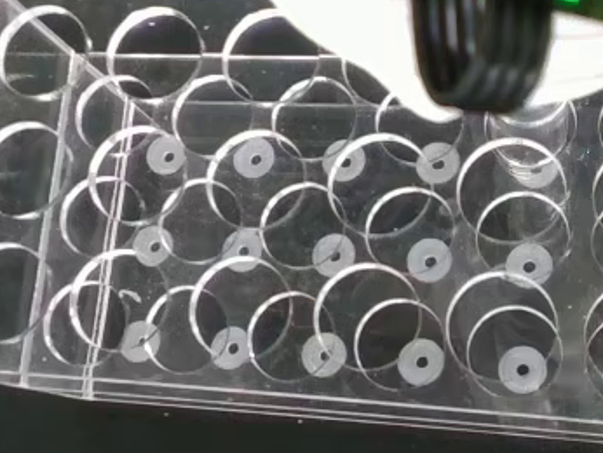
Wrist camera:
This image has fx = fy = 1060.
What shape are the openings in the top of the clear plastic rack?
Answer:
The openings are round.
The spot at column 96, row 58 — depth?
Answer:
25.3cm
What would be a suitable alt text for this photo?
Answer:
A clear plastic rack with rows of empty holes, seen from above, with a white and black gripper part at the top edge.
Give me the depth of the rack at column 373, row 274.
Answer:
25.7cm
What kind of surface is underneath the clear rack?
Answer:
The clear rack is on a dark, black surface.
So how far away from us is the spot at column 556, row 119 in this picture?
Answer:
25.1cm
